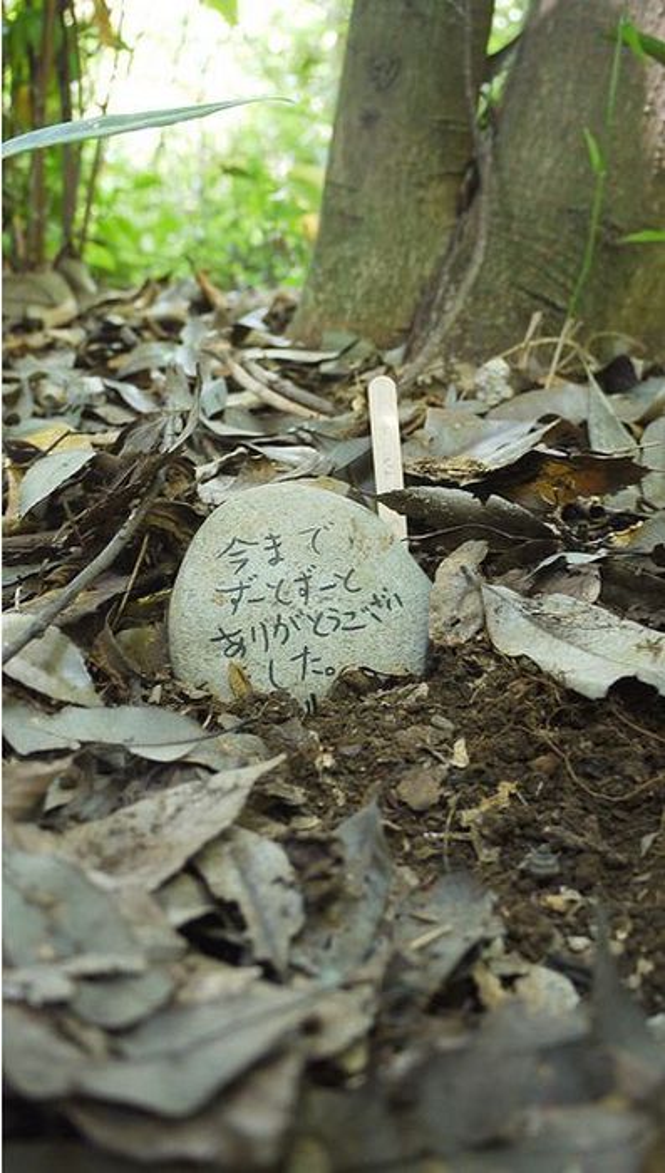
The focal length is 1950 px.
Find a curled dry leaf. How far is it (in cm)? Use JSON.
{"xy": [163, 828], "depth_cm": 54.0}
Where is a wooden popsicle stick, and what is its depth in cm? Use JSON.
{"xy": [387, 448], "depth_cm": 73.1}
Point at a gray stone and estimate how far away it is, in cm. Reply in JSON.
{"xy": [293, 597], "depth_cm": 66.9}
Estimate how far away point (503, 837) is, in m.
0.59
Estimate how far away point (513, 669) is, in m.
0.64
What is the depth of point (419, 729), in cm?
62.3
